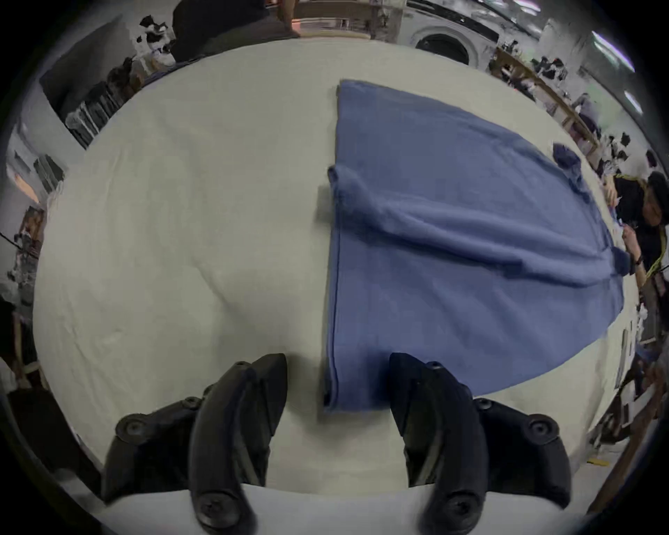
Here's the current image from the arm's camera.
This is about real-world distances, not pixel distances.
Input: Quick check: how far is the spot at (163,330) from the spot at (282,99)?
Output: Roughly 27.2 centimeters.
Input: what is distance of the spot at (163,330) to the camera
Output: Roughly 11.9 centimeters.
Input: Depth estimate for the spot at (246,105), please.
Output: Roughly 17.2 centimeters.
Input: How much distance separates the camera from the spot at (282,99)?
Output: Roughly 17.6 centimeters.
